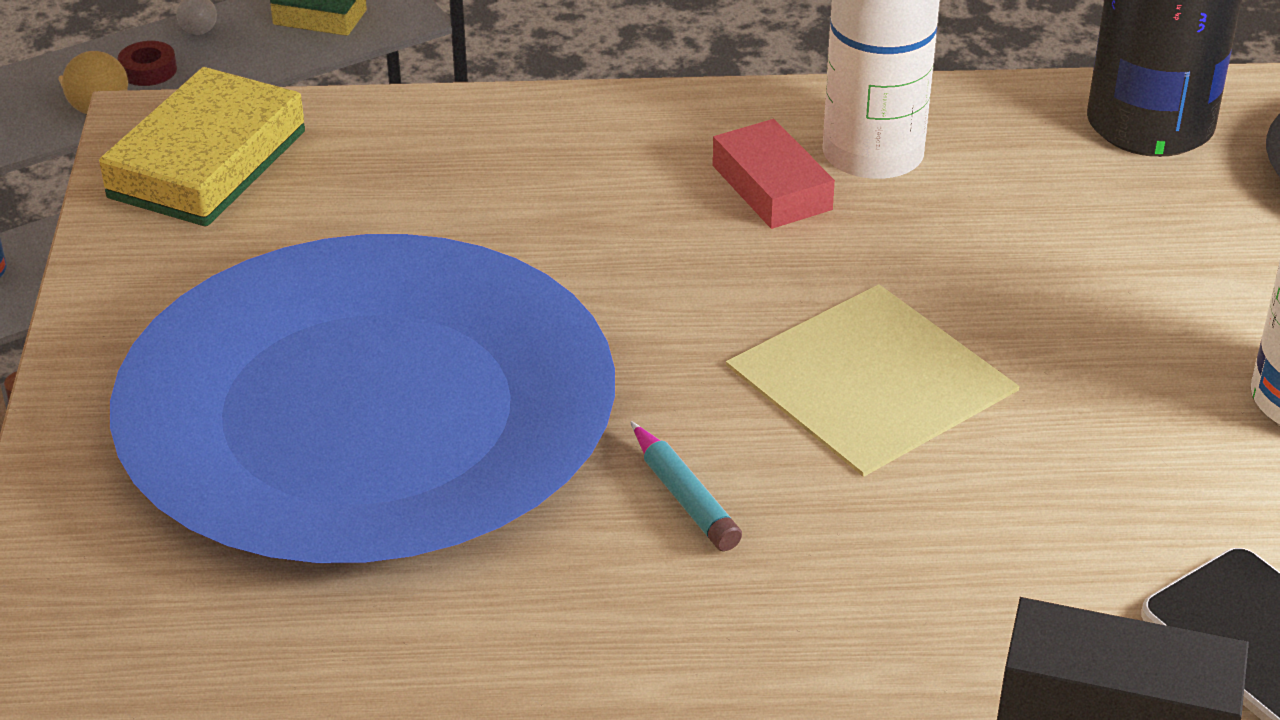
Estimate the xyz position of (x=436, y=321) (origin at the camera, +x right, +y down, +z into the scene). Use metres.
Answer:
(-0.109, -0.021, 1.169)

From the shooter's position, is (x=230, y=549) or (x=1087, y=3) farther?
(x=1087, y=3)

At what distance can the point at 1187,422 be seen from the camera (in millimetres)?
1113

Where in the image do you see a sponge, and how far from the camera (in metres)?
(203, 146), 1.254 metres

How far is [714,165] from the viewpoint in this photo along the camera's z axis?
4.215ft

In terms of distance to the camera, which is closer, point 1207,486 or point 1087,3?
point 1207,486

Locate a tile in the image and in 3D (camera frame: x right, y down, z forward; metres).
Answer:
[871, 378], at (0.120, 0.010, 1.135)

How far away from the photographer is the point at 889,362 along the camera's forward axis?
1145 mm

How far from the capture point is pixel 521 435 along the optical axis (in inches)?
43.09

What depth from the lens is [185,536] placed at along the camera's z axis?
1051 mm

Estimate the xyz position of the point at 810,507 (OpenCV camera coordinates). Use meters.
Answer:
(0.083, 0.072, 1.066)

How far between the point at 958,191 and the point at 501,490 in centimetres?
36.5

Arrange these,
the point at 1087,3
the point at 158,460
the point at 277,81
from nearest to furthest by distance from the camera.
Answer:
the point at 158,460 → the point at 277,81 → the point at 1087,3

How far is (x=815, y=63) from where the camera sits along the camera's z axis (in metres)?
3.096

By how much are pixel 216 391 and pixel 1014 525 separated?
1.342ft

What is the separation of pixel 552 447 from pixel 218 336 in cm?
20.0

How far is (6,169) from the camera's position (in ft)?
7.168

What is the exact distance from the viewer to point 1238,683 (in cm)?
86.1

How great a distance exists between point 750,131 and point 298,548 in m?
0.406
